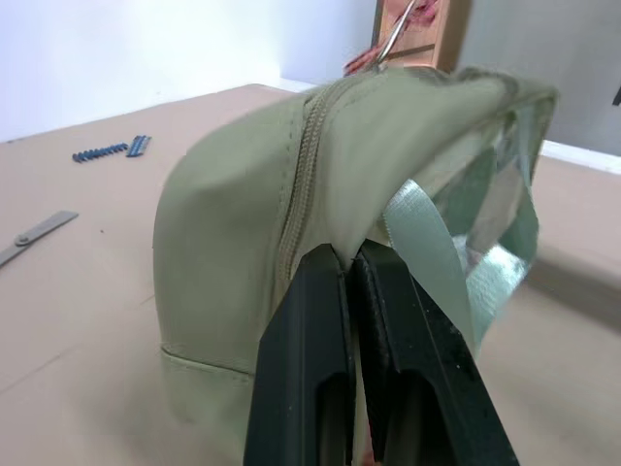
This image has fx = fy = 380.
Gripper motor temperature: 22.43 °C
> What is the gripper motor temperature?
22.43 °C
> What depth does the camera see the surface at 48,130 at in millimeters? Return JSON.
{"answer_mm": 543}
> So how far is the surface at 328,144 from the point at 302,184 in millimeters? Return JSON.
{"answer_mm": 13}
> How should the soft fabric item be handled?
Grip the fabric firmly but gently, and keep the loose ribbon straps from snagging.
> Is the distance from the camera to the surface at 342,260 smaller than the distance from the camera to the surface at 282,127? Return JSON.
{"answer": true}
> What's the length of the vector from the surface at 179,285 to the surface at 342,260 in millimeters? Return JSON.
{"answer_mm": 62}
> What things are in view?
A green zip bag, a metal tool, small blue objects, a wooden object and gripper jaws
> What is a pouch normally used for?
Storing and carrying small items
